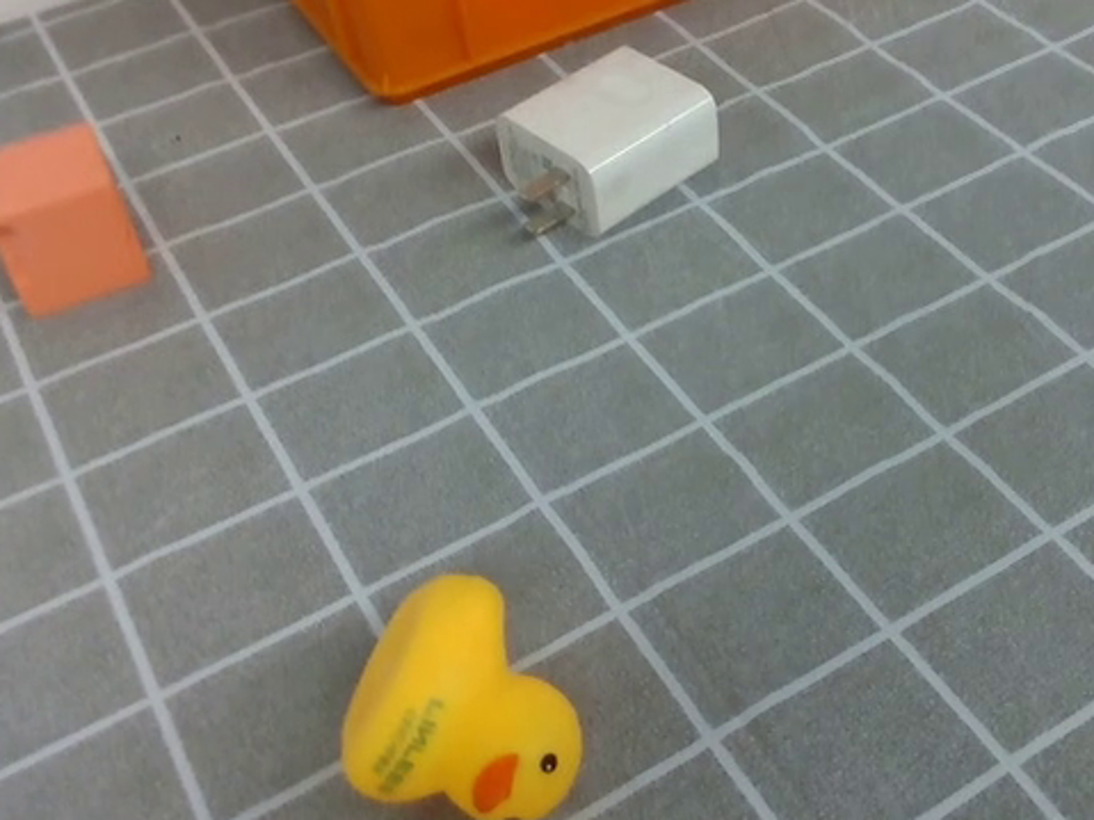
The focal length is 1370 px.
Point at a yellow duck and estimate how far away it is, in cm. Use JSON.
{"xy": [441, 716], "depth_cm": 26.1}
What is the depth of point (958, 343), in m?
0.382
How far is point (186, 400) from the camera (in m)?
0.383
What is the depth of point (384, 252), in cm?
42.6
